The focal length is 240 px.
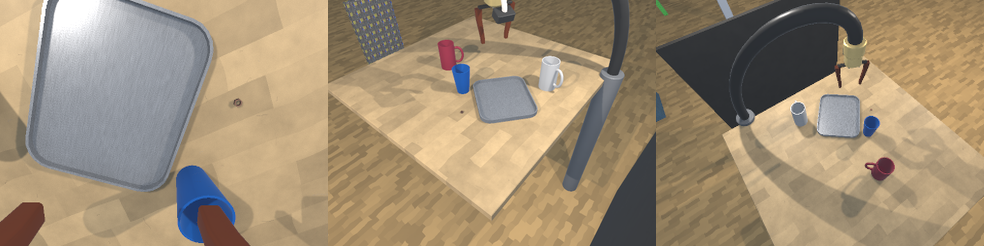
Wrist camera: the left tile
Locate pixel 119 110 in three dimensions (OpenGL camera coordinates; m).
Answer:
(-0.061, 0.015, -0.321)

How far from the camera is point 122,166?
0.342 m

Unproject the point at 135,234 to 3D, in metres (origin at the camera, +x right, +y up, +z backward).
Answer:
(-0.049, -0.187, -0.379)

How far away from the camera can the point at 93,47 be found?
298 mm

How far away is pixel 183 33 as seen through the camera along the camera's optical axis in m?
0.303

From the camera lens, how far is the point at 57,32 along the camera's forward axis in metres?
0.291

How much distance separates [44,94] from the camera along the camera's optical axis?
1.009 ft

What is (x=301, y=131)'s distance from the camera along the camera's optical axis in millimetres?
351

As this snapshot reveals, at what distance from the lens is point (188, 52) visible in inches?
12.15

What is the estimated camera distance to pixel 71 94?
310 millimetres

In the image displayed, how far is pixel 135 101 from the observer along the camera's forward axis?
319 millimetres
